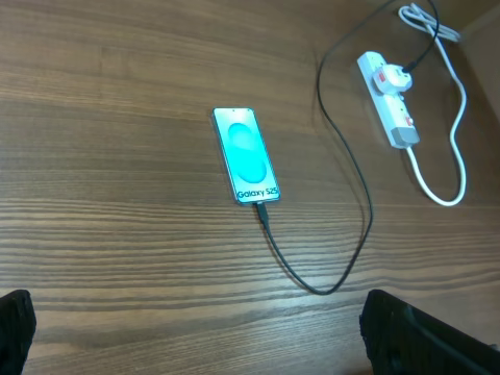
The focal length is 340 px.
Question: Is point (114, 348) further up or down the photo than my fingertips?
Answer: Down

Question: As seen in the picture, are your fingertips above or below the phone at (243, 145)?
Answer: Below

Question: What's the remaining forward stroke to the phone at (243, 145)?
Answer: About 383 mm

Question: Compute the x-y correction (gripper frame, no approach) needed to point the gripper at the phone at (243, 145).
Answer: 59 mm to the right / 83 mm down

